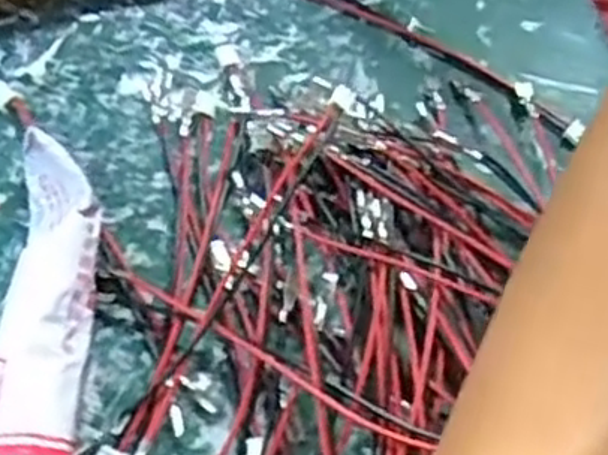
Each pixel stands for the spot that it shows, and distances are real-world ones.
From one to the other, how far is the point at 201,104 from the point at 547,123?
0.12m

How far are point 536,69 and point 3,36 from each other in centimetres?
19.3

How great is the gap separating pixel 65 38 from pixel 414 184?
0.14m

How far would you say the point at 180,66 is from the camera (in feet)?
1.06

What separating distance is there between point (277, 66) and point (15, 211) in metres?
0.10

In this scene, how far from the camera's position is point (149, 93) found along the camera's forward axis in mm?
317

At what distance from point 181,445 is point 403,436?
0.07 m

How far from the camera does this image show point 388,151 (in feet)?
0.93

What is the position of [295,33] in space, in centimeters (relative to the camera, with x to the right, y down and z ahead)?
(-0.3, -7.1, 32.6)

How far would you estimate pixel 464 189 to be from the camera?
11.16 inches

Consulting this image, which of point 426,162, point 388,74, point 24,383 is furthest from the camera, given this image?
point 388,74

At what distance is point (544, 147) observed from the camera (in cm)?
30.1

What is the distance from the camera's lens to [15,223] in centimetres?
30.2

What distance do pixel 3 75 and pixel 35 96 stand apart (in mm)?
16

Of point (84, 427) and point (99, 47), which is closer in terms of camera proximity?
point (84, 427)

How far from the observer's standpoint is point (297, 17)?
0.33 m

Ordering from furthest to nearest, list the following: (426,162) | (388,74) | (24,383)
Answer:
(388,74) → (426,162) → (24,383)

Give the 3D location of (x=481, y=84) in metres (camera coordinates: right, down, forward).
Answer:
(0.063, -0.051, 0.311)

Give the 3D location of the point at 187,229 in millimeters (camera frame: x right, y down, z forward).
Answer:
(-37, 0, 296)

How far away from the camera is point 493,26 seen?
323mm

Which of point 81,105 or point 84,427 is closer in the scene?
point 84,427

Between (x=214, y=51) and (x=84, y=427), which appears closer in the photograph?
(x=84, y=427)

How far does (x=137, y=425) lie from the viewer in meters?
0.27
